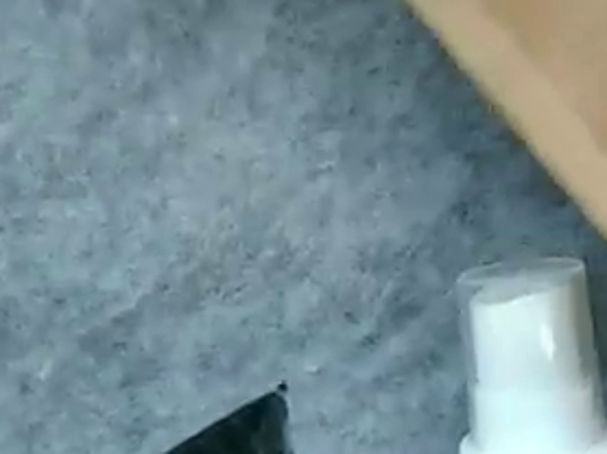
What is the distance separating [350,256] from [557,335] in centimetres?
3.4

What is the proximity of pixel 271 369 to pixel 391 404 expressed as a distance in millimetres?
20

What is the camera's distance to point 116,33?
151mm

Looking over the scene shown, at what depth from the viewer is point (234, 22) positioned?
5.82 inches

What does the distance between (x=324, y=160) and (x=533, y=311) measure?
0.128 feet

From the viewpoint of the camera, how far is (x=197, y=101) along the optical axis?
150 millimetres

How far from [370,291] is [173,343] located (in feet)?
0.11

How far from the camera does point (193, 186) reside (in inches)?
6.00

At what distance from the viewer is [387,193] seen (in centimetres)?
14.7

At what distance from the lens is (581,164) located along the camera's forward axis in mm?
105

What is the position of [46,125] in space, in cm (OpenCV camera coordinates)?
(-4.0, -1.6, 15.5)

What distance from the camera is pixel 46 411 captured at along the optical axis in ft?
0.53

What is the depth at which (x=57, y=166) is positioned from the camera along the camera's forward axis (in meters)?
0.16

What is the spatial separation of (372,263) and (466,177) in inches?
0.75

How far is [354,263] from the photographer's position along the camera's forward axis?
0.15 metres

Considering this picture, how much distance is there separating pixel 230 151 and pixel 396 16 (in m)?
0.03

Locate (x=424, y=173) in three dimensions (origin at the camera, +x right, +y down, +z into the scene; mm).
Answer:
(18, -8, 146)

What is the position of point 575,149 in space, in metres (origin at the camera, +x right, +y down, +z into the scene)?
(0.029, -0.008, 0.105)
